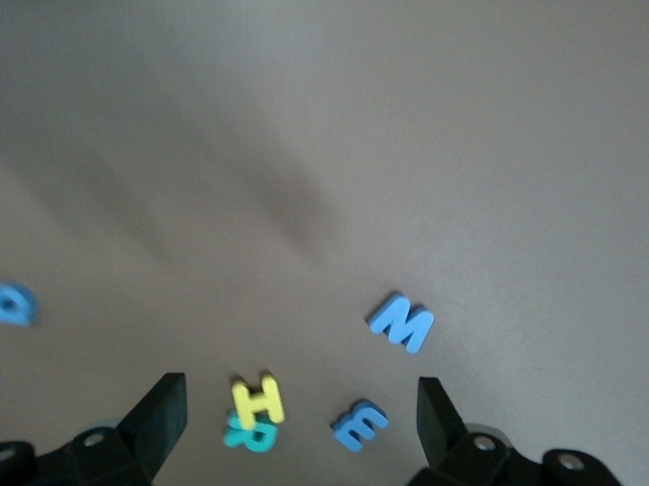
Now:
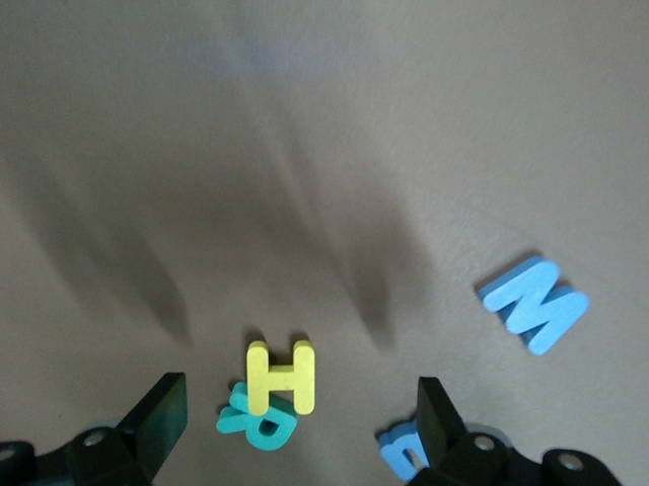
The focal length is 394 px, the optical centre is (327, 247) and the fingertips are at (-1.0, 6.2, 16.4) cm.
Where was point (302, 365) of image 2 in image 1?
[269, 390]
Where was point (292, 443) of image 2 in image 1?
[277, 444]
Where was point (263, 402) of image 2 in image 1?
[250, 420]
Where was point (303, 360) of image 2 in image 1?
[269, 387]
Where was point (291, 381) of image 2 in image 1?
[265, 403]
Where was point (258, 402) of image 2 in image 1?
[246, 420]
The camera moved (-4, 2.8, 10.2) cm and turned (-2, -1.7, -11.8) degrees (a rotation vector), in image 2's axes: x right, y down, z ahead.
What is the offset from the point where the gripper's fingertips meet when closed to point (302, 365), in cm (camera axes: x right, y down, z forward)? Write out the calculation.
Match in image 1: (269, 390)
Lens distortion: small
With the camera's turn undone = (269, 390) rotated by (2, 1.7, 11.8) degrees = (255, 361)
Shift in x = 255 - 302 = -47 px
Pixels from centre = 255 - 327 = -72 px
Depth = (focal length * move right - pixels from centre * move ahead) / shift = (394 * (-4) - (-72) * 10.2) / (-47) = (-1576 - (-734.4)) / (-47) = -841.6 / (-47) = 17.9 cm
Right of the camera = (x - centre x) * depth / focal length = (302 - 327) * 17.9 / 394 = -1.1 cm
Down from the camera = (y - centre y) * depth / focal length = (365 - 247) * 17.9 / 394 = 5.4 cm
From the fingertips = (right, down, depth) - fingertips = (-1.1, 5.4, 17.9) - (-1.0, 6.2, 16.4) = (-0.1, -0.8, 1.5) cm
Is that point where the fingertips would close? no
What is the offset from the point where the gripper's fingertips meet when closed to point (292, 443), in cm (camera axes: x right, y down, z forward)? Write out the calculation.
Match in image 1: (277, 444)
Lens distortion: small
With the camera's turn undone = (277, 444) rotated by (2, 1.7, 11.8) degrees = (252, 414)
Shift in x = 252 - 292 = -40 px
Pixels from centre = 252 - 327 = -75 px
Depth = (focal length * move right - pixels from centre * move ahead) / shift = (394 * (-4) - (-75) * 10.2) / (-40) = (-1576 - (-765)) / (-40) = -811 / (-40) = 20.3 cm
Right of the camera ~ -1.8 cm
Down from the camera ~ 10.2 cm
From the fingertips = (right, down, depth) - fingertips = (-1.8, 10.2, 20.3) - (-1.0, 6.2, 16.4) = (-0.8, 4.0, 3.9) cm
Is that point where the fingertips would close? no
